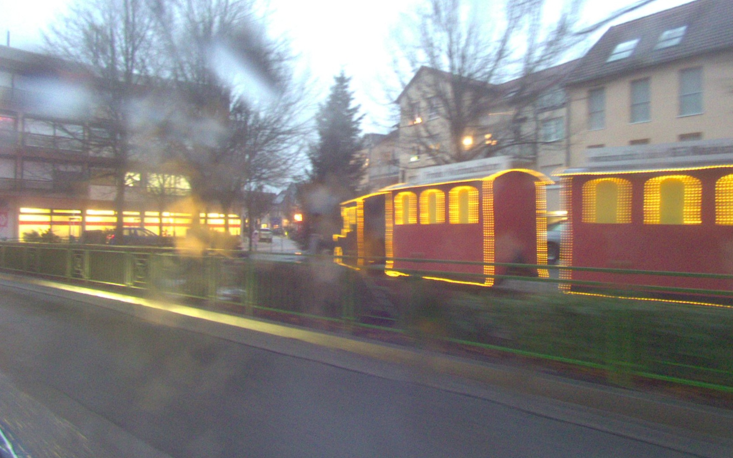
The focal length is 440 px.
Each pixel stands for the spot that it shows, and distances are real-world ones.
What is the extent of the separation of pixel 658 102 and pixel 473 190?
17.7 metres

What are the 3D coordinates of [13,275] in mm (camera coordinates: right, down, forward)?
(-10400, 1341, 12848)

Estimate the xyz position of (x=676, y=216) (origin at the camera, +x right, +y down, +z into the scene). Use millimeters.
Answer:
(4450, -178, 6513)

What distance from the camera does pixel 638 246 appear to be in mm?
6752

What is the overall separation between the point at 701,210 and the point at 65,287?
40.8ft

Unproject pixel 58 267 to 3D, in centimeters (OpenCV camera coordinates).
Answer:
(-807, 100, 1148)

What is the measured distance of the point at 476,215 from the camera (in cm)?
820

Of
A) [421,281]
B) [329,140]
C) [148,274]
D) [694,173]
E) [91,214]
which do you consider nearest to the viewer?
[694,173]

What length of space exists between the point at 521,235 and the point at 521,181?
0.99 metres

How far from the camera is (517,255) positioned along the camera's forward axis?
8.29 metres

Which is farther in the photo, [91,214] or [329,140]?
[91,214]

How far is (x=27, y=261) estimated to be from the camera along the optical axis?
12.6 meters

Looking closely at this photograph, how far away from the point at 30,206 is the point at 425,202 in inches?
1286

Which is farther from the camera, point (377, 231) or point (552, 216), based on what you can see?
point (377, 231)

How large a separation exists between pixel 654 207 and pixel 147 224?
35925 millimetres

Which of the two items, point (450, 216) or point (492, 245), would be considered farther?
point (450, 216)

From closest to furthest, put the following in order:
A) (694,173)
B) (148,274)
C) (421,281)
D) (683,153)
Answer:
(694,173)
(683,153)
(148,274)
(421,281)

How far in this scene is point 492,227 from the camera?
26.0 ft

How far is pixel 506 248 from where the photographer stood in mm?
8128

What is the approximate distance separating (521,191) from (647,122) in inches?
662

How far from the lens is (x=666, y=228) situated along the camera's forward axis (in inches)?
258

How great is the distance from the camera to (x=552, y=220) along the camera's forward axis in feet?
24.2

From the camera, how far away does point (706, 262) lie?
6329 millimetres
